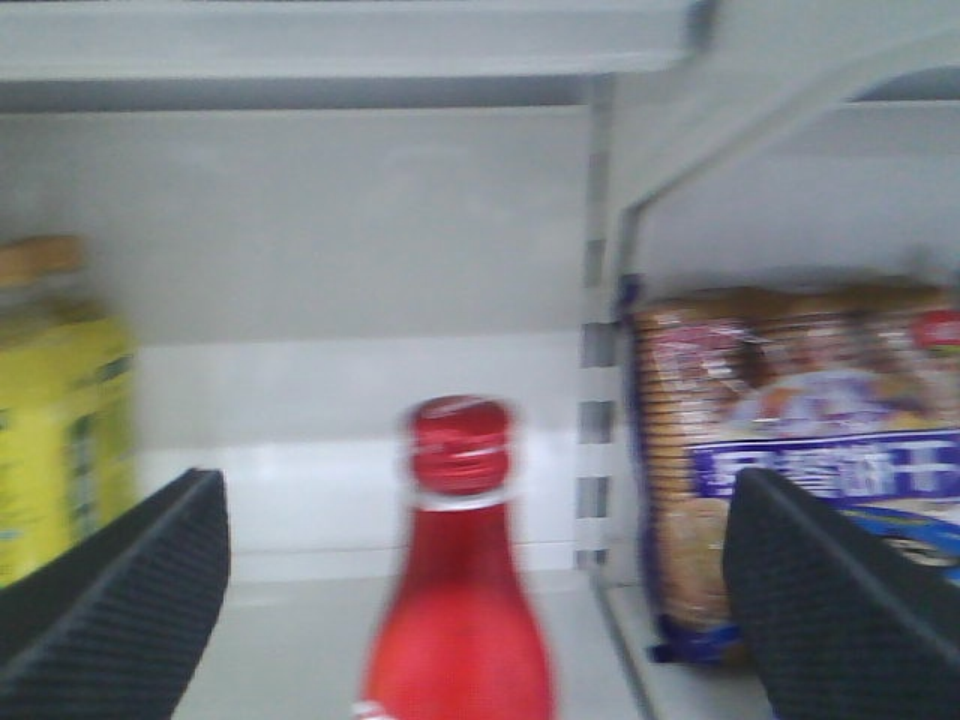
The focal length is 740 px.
Query: How far should the hand move laterally to line up with the biscuit packet at x=794, y=452? Reply in plain English.
Result: The TCP must translate sideways to align with the biscuit packet at x=794, y=452, by 15.3 cm to the right.
Query: Distance of the yellow bottle at x=59, y=419 from the lens? Reply in plain English.
Result: Seen from the camera, the yellow bottle at x=59, y=419 lies at a depth of 33.3 cm.
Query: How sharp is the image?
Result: Blurry and soft
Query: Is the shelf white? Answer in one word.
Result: Yes
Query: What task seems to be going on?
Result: The gripper seems to be reaching for a red bottle on a shelf.
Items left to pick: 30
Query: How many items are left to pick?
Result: There are 30 items left to pick.
Query: Tell me whether the yellow bottle at x=59, y=419 sits left of the fingers. Return a boolean.
Result: true
